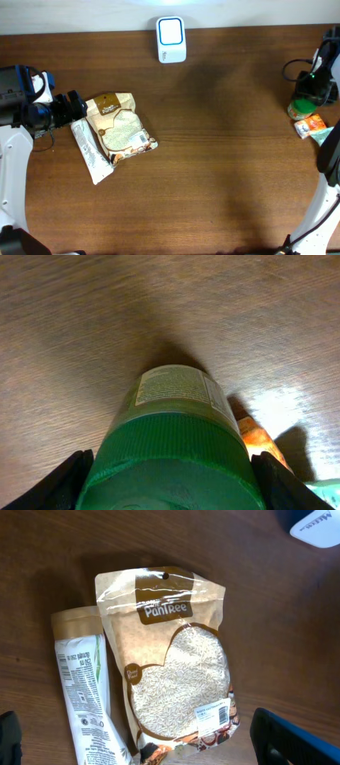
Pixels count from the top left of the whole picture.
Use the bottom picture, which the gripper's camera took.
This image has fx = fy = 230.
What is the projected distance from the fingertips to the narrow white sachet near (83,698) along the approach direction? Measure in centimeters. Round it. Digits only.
10
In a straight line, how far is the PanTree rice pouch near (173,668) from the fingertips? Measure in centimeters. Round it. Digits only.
18
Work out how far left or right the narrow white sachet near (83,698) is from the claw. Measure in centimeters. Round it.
left by 5
